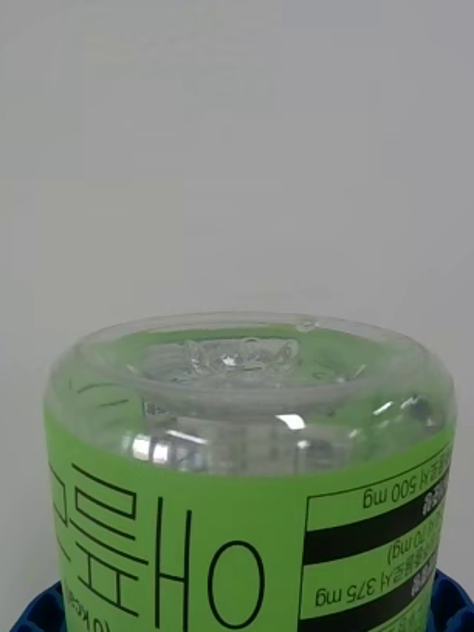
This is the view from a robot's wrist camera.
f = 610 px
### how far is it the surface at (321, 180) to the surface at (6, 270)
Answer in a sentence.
The direct distance between the surface at (321, 180) and the surface at (6, 270) works out to 7.3 inches.

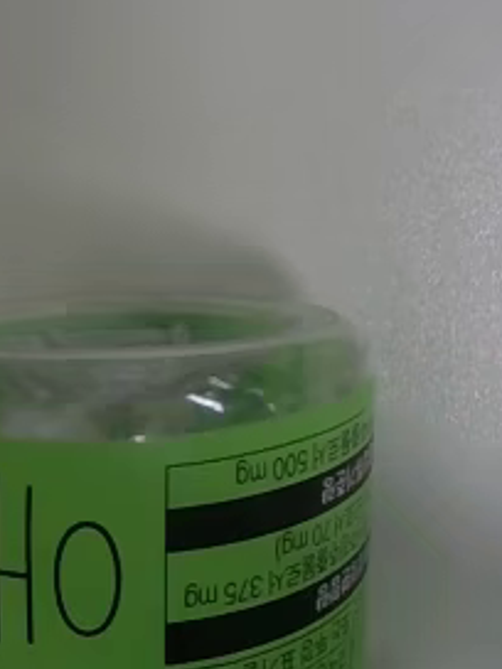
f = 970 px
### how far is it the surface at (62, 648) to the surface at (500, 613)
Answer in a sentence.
The direct distance between the surface at (62, 648) and the surface at (500, 613) works out to 3.3 inches.

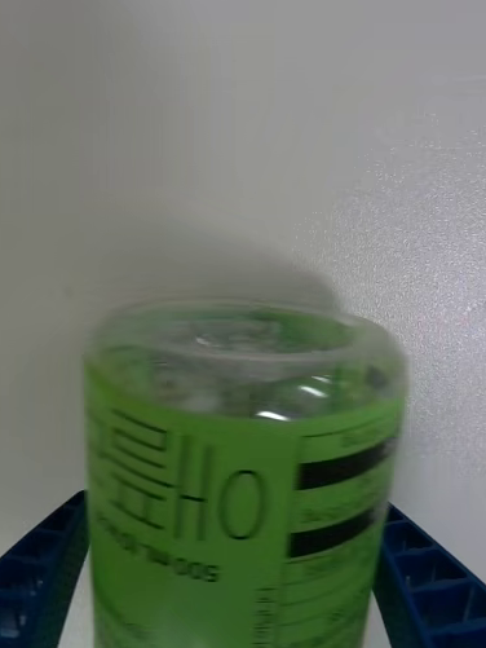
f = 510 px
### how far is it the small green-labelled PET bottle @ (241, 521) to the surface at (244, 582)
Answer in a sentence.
The direct distance between the small green-labelled PET bottle @ (241, 521) and the surface at (244, 582) works out to 0.4 inches.

